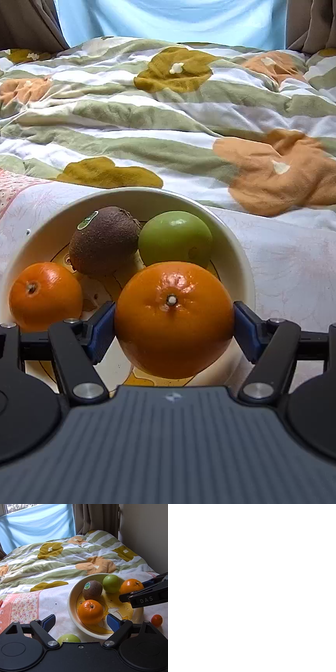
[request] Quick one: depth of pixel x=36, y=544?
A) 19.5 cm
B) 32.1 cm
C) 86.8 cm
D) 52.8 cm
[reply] C)
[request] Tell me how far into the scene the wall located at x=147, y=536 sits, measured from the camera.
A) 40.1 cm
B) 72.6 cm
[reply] B)
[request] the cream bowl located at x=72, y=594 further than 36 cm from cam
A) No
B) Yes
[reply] A)
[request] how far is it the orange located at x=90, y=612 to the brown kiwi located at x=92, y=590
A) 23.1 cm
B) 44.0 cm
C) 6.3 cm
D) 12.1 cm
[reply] C)
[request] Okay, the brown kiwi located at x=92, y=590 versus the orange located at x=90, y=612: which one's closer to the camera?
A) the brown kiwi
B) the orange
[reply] B)
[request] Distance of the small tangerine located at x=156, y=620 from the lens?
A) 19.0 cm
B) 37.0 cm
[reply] A)
